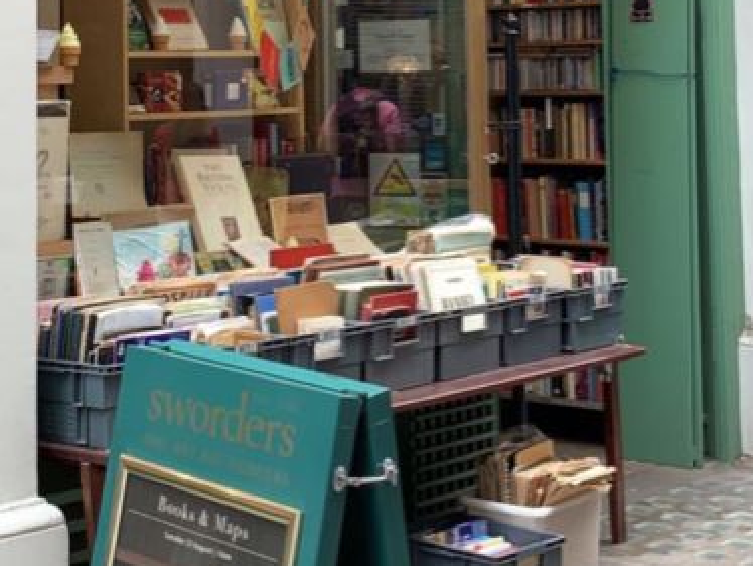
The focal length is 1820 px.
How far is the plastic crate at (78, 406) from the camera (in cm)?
507.8
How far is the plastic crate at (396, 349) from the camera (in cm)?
588.7
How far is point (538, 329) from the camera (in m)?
6.41
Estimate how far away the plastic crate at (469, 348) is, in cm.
612.5
